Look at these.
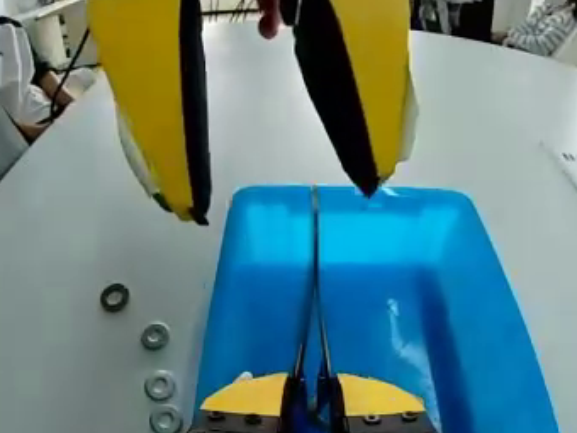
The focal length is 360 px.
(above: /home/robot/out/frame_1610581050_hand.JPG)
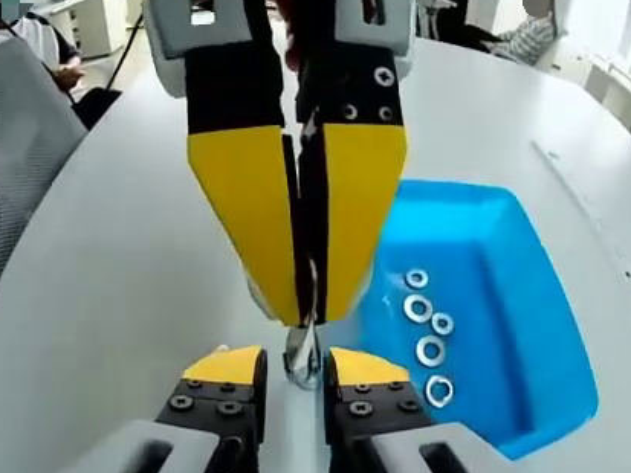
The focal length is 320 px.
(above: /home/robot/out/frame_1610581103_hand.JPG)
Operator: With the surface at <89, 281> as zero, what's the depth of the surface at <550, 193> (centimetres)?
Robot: I'd say 11.6 cm.
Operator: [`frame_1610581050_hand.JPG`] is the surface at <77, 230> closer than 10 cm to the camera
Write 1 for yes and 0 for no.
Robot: 0
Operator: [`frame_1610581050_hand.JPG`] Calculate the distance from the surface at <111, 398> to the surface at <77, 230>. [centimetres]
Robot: It comes to 13.2 cm.
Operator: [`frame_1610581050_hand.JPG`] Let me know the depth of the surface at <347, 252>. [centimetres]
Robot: That's 19.2 cm.
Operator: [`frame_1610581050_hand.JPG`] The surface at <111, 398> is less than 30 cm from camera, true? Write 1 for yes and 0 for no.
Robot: 1
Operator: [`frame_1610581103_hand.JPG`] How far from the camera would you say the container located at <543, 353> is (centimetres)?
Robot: Roughly 15.1 cm from the viewpoint.
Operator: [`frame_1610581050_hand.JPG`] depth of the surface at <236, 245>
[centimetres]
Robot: Around 16.1 cm.
